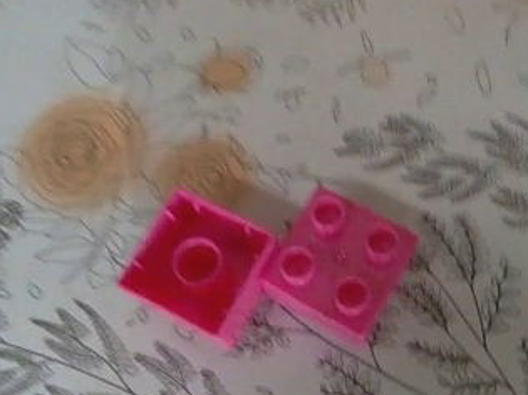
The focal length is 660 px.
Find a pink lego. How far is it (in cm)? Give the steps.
Pixel: (201, 256)
Endpoints: (150, 234), (260, 297)
Apparent size = √((260 − 150)² + (297 − 234)²) = 127 px
Physical size ≈ 3.4 cm
Depth = focal length × physical size / apparent size = 660 × 3.4 / 127 = 17.7 cm
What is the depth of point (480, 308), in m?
0.185
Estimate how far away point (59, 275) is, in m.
0.197
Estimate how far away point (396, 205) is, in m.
0.197
